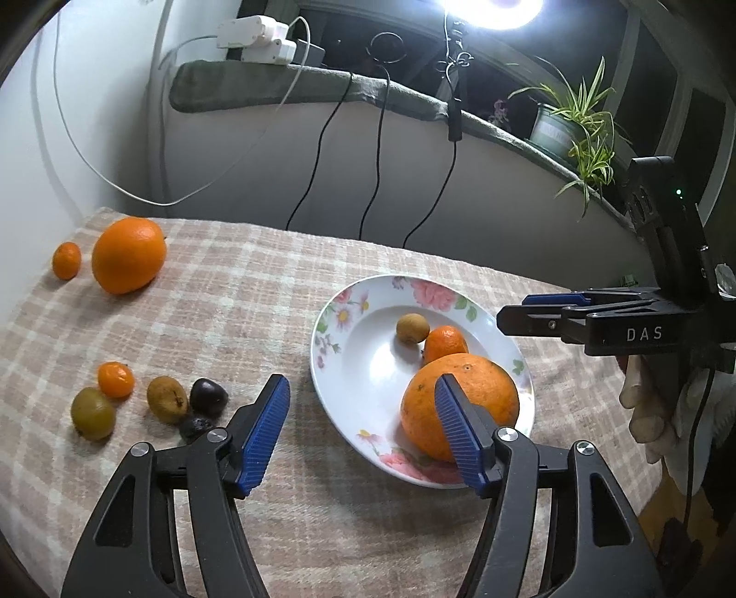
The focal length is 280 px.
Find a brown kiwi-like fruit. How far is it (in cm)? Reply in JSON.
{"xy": [412, 328], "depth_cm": 21.9}
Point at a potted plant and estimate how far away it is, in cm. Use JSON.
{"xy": [568, 129], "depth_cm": 36.9}
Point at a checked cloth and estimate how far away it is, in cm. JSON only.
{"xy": [239, 285], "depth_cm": 23.3}
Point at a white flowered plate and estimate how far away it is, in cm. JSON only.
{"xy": [359, 289], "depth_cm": 22.3}
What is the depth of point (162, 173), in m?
0.364
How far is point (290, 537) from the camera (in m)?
0.111
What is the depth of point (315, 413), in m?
0.174
